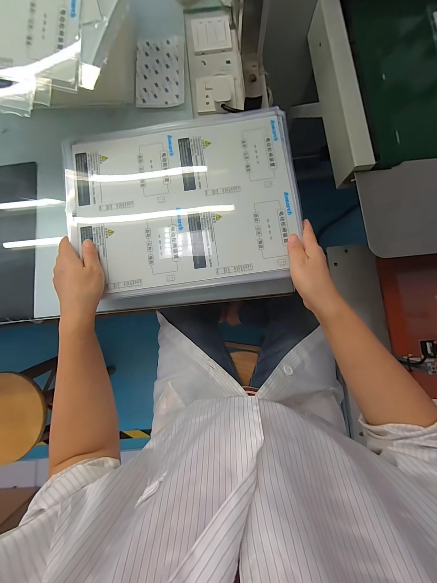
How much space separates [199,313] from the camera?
0.54m

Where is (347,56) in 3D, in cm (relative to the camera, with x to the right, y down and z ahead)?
(26.8, -48.9, 46.8)

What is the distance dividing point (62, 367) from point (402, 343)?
0.69 m

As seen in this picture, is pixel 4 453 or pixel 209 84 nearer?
pixel 209 84

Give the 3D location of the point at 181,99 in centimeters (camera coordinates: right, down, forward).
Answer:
(-8.1, -42.2, 49.4)

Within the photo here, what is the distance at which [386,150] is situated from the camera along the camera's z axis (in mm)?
457

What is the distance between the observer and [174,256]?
1.212ft

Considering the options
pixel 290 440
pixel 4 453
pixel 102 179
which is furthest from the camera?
pixel 4 453

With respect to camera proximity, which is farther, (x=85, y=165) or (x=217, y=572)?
(x=85, y=165)

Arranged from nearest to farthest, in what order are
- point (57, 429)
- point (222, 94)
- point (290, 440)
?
point (290, 440) → point (57, 429) → point (222, 94)

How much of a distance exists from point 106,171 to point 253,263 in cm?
30.1

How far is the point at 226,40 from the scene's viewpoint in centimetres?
52.5

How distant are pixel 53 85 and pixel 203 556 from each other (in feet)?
1.80

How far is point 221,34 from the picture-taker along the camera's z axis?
1.720 feet

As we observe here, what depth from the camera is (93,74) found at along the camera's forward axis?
32.8cm

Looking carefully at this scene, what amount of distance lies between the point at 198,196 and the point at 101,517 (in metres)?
0.40

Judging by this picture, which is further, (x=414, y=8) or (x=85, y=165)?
(x=414, y=8)

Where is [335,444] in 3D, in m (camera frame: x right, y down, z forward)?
(0.118, 0.154, 0.227)

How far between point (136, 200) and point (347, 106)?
1.504ft

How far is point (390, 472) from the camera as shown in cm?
22.5

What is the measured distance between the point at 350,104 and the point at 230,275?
1.426ft

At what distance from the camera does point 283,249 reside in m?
0.36

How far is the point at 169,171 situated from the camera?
1.266 ft
